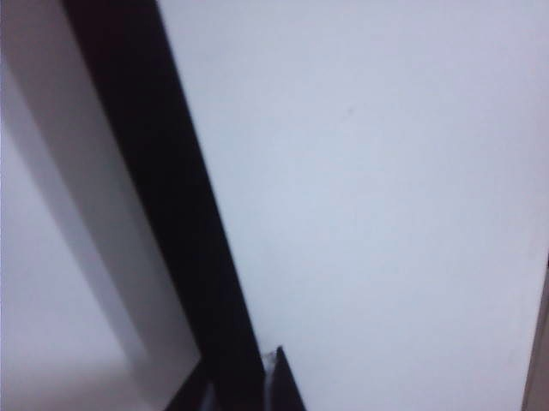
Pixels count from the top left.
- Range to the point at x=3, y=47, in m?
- 0.074 metres
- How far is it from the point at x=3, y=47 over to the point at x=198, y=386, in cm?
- 7.7 centimetres
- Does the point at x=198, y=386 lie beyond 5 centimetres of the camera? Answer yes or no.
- Yes
